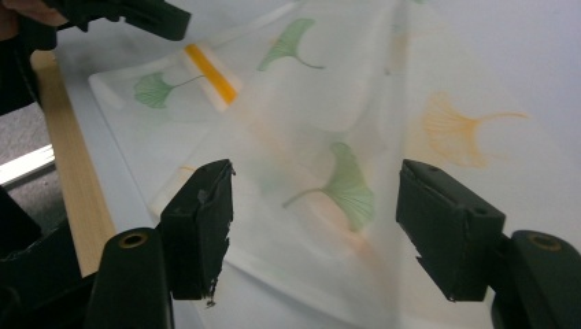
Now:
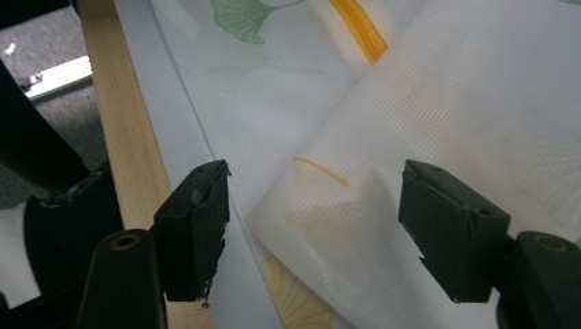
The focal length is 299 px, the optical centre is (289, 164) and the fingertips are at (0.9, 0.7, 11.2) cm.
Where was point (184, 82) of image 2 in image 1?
[115, 137]
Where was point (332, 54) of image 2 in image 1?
[210, 109]
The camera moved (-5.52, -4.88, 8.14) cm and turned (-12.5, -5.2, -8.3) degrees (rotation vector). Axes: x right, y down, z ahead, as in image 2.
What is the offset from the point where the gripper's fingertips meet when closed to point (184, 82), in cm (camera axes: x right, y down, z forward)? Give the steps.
In image 1: (115, 137)
Lens distortion: small
Without the rotation = (115, 137) rotated by (12.5, 5.2, 8.3) degrees = (152, 48)
Parallax in y = 48 - 82 = -34 px
Pixels from centre = 48 - 164 = -116 px
Depth = (focal length * move down - pixels from centre * move ahead) / parallax = (299 * (-4.88) - (-116) * 8.14) / (-34) = (-1459.12 - (-944.24)) / (-34) = -514.88 / (-34) = 15.1 cm
Right of the camera = (x - centre x) * depth / focal length = (184 - 289) * 15.1 / 299 = -5.3 cm
Down from the camera = (y - centre y) * depth / focal length = (82 - 164) * 15.1 / 299 = -4.1 cm
From the fingertips = (right, down, depth) - fingertips = (-5.3, -4.1, 15.1) - (0.9, 0.7, 11.2) = (-6.2, -4.8, 3.9) cm
Is that point where the fingertips would close? no
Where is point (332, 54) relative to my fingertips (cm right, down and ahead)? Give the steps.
In image 1: (210, 109)
Lens distortion: small
Without the rotation = (210, 109) rotated by (12.5, 5.2, 8.3) degrees = (248, 30)
Parallax in x = 248 - 332 = -84 px
Pixels from centre = 248 - 289 = -41 px
Depth = (focal length * move right - pixels from centre * move ahead) / parallax = (299 * (-5.52) - (-41) * 8.14) / (-84) = (-1650.48 - (-333.74)) / (-84) = -1316.74 / (-84) = 15.7 cm
Right of the camera = (x - centre x) * depth / focal length = (332 - 289) * 15.7 / 299 = 2.3 cm
Down from the camera = (y - centre y) * depth / focal length = (54 - 164) * 15.7 / 299 = -5.8 cm
From the fingertips = (right, down, depth) - fingertips = (2.3, -5.8, 15.7) - (0.9, 0.7, 11.2) = (1.4, -6.5, 4.5) cm
Is that point where the fingertips would close? no
